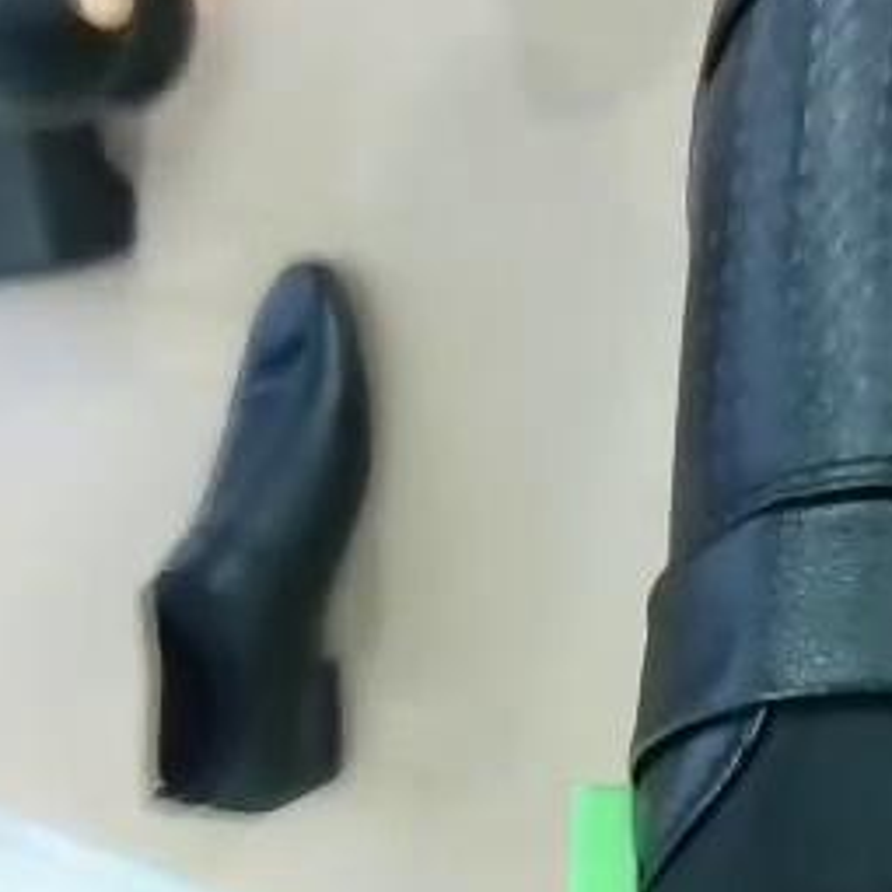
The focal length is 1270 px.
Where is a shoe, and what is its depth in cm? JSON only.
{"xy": [236, 603], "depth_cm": 54.9}
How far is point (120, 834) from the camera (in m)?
0.73
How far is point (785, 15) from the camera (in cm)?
14.5
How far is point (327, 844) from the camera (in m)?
0.64
